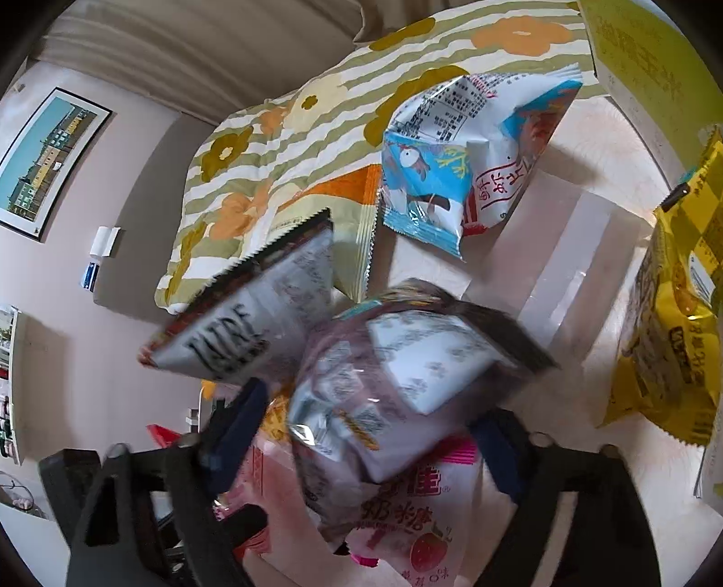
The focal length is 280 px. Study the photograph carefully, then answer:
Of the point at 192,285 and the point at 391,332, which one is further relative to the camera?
the point at 192,285

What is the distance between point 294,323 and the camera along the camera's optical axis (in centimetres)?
13.0

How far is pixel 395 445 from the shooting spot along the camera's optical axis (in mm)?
80

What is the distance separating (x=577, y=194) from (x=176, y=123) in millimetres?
1668

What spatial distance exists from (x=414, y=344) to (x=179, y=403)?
4.292ft

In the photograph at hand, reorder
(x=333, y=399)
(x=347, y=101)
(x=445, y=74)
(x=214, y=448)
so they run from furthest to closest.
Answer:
1. (x=347, y=101)
2. (x=445, y=74)
3. (x=333, y=399)
4. (x=214, y=448)

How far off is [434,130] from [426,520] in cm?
18.3

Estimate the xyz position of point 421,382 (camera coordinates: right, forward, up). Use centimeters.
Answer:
(1.7, 7.6, -2.5)

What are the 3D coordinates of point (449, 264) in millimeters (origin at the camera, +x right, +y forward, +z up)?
(54, 165, 18)

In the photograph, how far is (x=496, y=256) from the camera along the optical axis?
0.122 m

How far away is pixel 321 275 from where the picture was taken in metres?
0.133

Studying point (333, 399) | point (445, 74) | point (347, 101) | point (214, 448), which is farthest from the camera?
point (347, 101)

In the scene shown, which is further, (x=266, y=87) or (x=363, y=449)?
(x=266, y=87)

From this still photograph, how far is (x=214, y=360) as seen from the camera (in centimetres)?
11.3

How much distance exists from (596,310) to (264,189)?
855 millimetres

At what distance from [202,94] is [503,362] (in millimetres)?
1698

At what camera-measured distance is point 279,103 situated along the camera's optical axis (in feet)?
3.321

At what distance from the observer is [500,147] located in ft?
0.340

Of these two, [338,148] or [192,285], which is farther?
[192,285]

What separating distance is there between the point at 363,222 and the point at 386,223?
0.019 metres

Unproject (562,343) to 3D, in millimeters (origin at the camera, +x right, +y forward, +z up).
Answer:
(85, 94, -20)

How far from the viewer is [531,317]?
4.05 inches

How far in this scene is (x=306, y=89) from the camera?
2.725ft
